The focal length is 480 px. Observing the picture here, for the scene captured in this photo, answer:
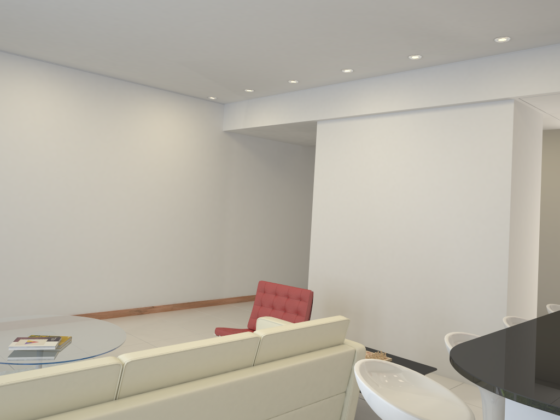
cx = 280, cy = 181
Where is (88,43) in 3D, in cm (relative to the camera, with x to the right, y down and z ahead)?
(-200, -144, 507)

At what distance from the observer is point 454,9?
146 inches

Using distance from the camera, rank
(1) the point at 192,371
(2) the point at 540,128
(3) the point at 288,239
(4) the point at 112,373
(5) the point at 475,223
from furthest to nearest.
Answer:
(3) the point at 288,239
(2) the point at 540,128
(5) the point at 475,223
(1) the point at 192,371
(4) the point at 112,373

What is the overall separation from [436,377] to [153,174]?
14.5 ft

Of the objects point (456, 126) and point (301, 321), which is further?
point (456, 126)

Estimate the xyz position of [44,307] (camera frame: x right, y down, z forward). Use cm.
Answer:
(-285, 152, 585)

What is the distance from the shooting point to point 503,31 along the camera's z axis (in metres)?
4.09

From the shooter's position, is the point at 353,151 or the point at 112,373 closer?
the point at 112,373

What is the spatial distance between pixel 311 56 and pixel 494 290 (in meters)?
2.93

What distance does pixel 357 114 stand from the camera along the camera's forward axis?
581cm

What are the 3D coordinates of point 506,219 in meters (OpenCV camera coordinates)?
(2.14, 0.36, 4.56)

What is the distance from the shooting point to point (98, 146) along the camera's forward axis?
6305 mm

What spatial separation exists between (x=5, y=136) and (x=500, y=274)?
550 centimetres

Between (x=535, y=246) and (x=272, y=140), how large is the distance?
4.64 metres

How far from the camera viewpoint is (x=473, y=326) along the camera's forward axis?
15.4 feet

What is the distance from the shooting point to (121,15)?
4.24m

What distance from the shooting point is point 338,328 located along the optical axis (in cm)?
307

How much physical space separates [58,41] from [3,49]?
35.4 inches

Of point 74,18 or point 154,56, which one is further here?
point 154,56

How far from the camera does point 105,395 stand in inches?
80.1

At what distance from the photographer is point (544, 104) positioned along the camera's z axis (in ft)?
15.6

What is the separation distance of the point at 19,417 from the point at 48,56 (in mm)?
4794

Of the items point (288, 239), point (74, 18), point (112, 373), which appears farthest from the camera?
point (288, 239)
